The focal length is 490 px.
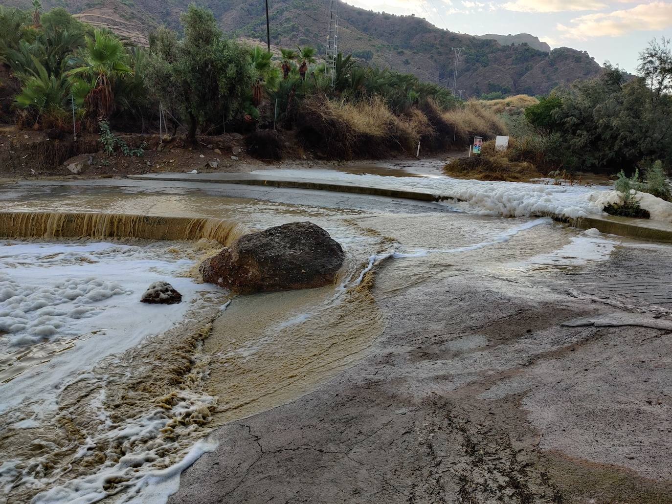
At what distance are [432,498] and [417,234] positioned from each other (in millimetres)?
5625

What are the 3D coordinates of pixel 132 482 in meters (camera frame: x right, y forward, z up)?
(-1.00, 2.42, -1.13)

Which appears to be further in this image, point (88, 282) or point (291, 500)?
point (88, 282)

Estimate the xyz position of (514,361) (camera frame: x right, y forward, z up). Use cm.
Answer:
(118, 324, -73)

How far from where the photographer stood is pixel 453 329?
12.7 feet

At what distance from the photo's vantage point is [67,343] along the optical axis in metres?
4.07

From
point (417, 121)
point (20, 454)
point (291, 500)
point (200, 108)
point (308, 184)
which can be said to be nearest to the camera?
point (291, 500)

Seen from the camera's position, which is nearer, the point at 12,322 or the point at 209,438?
the point at 209,438

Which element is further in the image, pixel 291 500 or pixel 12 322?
pixel 12 322

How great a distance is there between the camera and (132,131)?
17.9 metres

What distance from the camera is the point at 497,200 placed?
10133 mm

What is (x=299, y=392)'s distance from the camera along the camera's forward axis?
312cm

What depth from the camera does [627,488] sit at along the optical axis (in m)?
1.93

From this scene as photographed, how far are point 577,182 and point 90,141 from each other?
1476 cm

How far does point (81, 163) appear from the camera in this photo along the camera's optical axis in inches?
569

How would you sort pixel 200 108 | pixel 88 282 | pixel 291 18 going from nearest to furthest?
pixel 88 282 → pixel 200 108 → pixel 291 18

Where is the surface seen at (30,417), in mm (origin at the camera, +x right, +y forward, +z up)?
(-1851, 2975, -1005)

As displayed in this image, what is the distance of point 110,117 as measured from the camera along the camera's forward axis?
670 inches

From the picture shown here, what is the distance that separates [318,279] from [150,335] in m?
1.83

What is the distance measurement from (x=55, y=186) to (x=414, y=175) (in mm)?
9971

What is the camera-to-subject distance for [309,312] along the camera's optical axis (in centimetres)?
455

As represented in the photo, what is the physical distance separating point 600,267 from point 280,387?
415cm

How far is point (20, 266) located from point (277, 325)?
406cm
